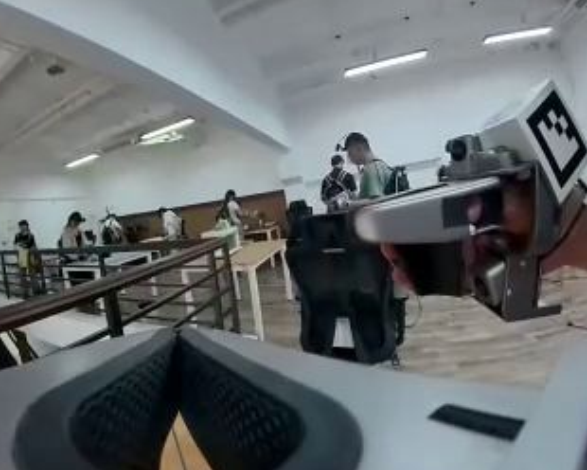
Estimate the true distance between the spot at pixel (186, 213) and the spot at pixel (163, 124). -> roughly 2.0 m
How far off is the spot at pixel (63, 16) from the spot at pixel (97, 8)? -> Looks like 0.3 m.
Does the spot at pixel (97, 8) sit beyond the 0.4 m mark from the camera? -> Yes.
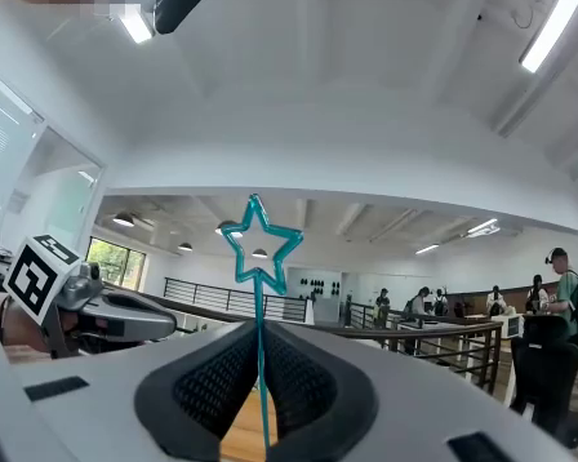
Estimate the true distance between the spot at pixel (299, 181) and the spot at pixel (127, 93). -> roughly 2.9 m
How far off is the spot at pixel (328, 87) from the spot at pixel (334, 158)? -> Looks like 1.2 m.
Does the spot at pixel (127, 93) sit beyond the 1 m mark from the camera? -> Yes.
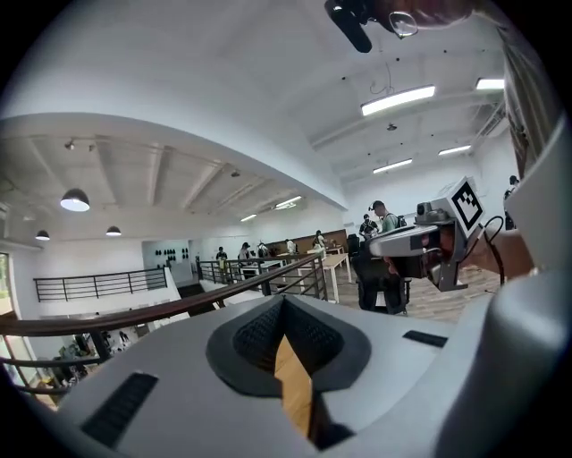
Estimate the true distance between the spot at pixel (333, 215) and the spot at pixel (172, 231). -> roughly 7.0 m
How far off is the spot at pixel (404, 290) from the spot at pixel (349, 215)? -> Looks like 4.4 m.
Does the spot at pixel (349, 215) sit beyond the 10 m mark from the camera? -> No.
